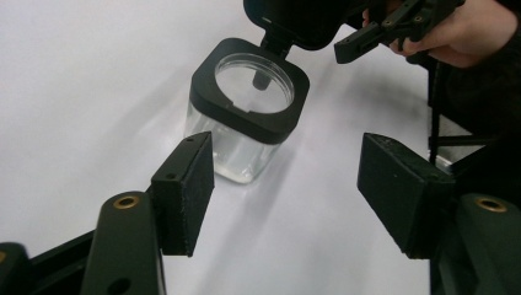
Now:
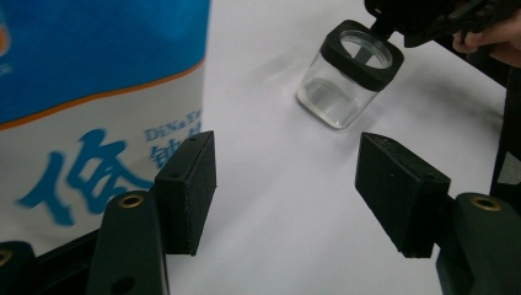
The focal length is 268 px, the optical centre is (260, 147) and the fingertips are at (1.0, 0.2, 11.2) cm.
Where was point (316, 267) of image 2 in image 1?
out of view
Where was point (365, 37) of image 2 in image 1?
[256, 59]
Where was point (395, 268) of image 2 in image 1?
out of view
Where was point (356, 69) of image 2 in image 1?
[244, 122]
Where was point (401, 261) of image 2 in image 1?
out of view
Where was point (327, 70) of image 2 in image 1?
[207, 123]
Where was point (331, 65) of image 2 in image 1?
[210, 118]
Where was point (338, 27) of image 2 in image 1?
[211, 55]
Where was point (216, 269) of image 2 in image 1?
out of view
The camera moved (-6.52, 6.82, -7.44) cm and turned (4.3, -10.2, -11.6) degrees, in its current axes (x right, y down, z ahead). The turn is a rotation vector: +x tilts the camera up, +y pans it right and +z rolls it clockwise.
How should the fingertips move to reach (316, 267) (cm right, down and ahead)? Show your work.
Match in image 1: out of view, so can't triangulate
Depth by eye: about 21.0 cm
Right of the camera = (x - centre x) * depth / focal length = (316 - 260) * 21.0 / 268 = 4.4 cm
Down from the camera = (y - centre y) * depth / focal length = (267 - 147) * 21.0 / 268 = 9.4 cm
Offset = (right, down, depth) - fingertips = (4.4, 9.4, 21.0) - (1.0, 0.2, 11.2) = (3.4, 9.2, 9.8) cm
Would closing now pinch that exact spot? no
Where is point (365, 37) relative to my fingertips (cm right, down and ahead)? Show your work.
Match in image 1: (256, 59)
Lens distortion: small
Without the rotation = (256, 59) rotated by (-4.3, 10.2, 11.6) degrees = (319, 85)
Disparity in y = 85 - 37 = 48 px
Pixels from centre = 85 - 147 = -62 px
Depth = (focal length * move down - pixels from centre * move ahead) / disparity = (268 * 6.82 - (-62) * (-7.44)) / 48 = (1827.76 - 461.28) / 48 = 1366.48 / 48 = 28.5 cm
Right of the camera: about 11.3 cm
Down from the camera: about -11.8 cm
Offset = (right, down, depth) - fingertips = (11.3, -11.8, 28.5) - (1.0, 0.2, 11.2) = (10.3, -12.0, 17.3) cm
Would closing now pinch that exact spot? no
